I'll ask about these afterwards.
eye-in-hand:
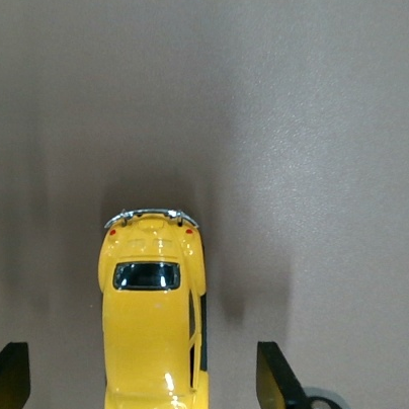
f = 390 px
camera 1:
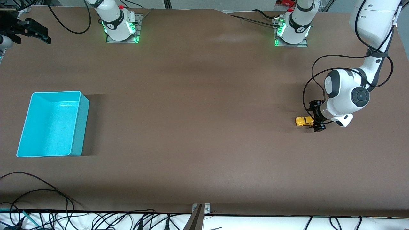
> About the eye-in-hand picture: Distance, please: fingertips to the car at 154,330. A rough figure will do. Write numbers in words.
two centimetres
